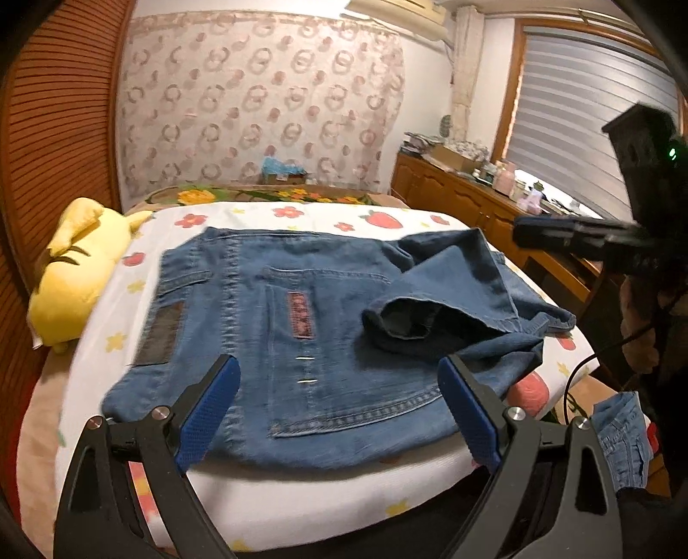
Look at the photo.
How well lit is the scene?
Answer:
Bright and evenly lit.
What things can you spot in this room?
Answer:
I can see denim clothing on a printed sheet, a yellow plush toy, a patterned curtain, a window with a striped blind, wooden cabinets and a gripper.
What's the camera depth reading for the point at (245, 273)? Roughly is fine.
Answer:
0.23 m
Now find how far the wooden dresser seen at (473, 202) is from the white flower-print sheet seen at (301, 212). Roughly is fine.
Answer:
1.46 m
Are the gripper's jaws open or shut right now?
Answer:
The gripper is open, with a wide gap between its two blue-padded fingers.
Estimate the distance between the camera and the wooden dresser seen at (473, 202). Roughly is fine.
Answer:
1.48 m
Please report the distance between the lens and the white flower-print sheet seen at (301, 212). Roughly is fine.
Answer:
0.44 m
